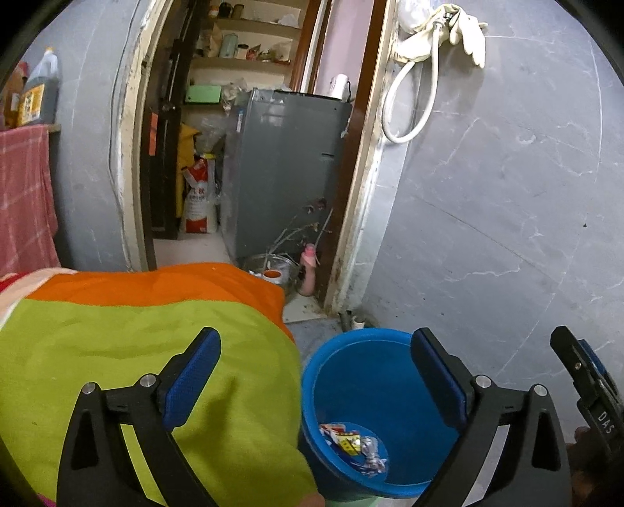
**Question:** Estimate the camera's range to the blue bucket at (x=350, y=351). Tell me briefly.
**Answer:** 342mm from the camera.

**Question:** So how far away from us is the grey cabinet at (x=284, y=171) in this picture? Tell me briefly.
**Answer:** 966mm from the camera.

**Question:** Report the depth value at the point at (x=160, y=137). Answer in a sentence.
**Answer:** The camera is 982mm from the point at (x=160, y=137).

**Question:** Could you check if the point at (x=183, y=417) is closer to the camera than 100mm? Reply YES or NO.
**Answer:** YES

**Question:** The point at (x=338, y=93) further away than the point at (x=197, y=133)? Reply YES or NO.
**Answer:** NO

